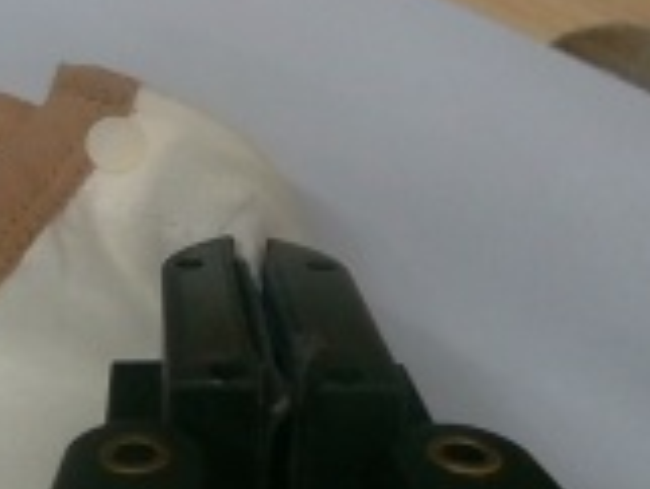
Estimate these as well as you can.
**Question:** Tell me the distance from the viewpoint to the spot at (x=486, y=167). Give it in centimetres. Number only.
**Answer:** 15.9

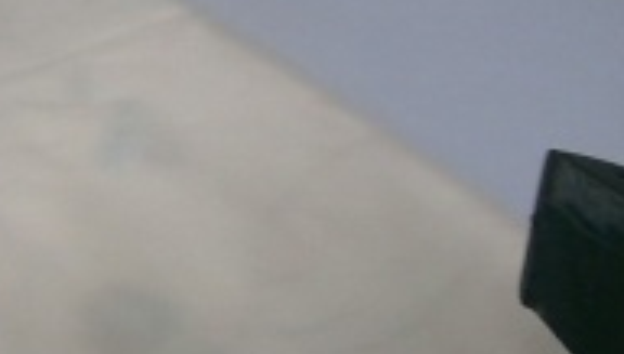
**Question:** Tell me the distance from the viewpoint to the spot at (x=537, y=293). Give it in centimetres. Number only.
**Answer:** 9.9

